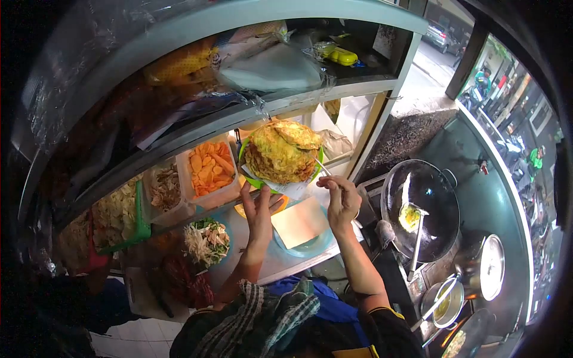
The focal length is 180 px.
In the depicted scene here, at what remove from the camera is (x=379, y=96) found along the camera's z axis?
0.943 ft

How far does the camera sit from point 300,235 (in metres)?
0.665

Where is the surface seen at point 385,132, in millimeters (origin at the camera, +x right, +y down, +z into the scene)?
(324, -176, 538)

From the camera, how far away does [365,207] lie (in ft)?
2.508

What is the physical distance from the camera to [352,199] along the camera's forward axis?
318mm

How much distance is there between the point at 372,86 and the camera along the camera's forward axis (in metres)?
0.225

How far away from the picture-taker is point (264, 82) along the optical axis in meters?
0.198

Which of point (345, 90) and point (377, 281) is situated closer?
point (345, 90)

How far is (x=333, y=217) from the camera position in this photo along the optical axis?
1.159 ft

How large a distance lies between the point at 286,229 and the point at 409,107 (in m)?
0.645

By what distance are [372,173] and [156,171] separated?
911mm

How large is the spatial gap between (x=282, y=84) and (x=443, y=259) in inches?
39.40

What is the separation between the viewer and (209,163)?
0.454 m

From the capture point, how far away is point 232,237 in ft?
2.150

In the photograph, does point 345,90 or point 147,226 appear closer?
point 345,90

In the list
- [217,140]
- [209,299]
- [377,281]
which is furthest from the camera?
[209,299]

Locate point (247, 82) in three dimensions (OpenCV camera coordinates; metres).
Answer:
(-0.052, -0.126, 0.198)

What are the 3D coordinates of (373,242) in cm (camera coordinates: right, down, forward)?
(40.3, 27.8, 78.0)

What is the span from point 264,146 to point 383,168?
0.664 m

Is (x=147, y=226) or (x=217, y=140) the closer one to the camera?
(x=147, y=226)

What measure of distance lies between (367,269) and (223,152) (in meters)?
0.471

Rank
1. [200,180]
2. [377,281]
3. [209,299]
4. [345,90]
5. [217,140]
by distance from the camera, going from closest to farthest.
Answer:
1. [345,90]
2. [377,281]
3. [200,180]
4. [217,140]
5. [209,299]

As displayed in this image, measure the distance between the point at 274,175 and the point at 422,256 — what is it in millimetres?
703
